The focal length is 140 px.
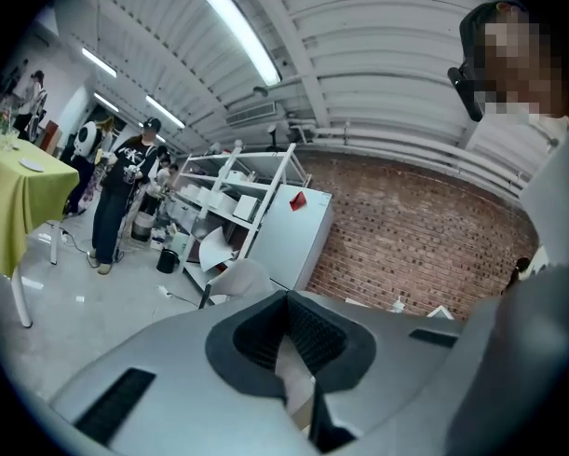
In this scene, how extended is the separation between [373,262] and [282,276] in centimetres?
100.8

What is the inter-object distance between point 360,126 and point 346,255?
1.82 meters

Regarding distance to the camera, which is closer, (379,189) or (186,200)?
(379,189)

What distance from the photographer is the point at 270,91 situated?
1582 millimetres

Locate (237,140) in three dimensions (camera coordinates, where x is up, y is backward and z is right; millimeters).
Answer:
(1414, -1989, -756)

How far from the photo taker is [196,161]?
2696mm

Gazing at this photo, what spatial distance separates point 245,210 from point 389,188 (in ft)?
5.67

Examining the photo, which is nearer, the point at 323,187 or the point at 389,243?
the point at 389,243

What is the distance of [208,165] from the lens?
2.65 m

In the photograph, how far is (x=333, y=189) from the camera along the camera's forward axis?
69.85 inches

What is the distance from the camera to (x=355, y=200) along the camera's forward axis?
1.62 metres

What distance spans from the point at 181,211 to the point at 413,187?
10.420 feet

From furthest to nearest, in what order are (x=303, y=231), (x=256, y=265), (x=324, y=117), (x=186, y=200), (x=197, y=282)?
(x=186, y=200) > (x=324, y=117) > (x=197, y=282) > (x=303, y=231) > (x=256, y=265)

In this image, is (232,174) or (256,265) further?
(232,174)

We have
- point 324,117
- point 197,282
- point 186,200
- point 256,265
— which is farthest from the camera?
point 186,200

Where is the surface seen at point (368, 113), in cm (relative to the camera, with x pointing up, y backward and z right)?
(148.8, -135.6, 109.8)

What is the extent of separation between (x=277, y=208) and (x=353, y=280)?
1.11 m

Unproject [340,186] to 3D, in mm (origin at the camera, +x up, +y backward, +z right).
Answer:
(538, -1742, 738)

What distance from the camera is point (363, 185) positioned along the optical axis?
1.61 metres

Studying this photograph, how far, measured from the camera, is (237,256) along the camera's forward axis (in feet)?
4.63

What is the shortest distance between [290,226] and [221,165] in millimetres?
2038

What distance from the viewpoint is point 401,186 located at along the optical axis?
4.576 feet

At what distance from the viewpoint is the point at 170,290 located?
1244 millimetres
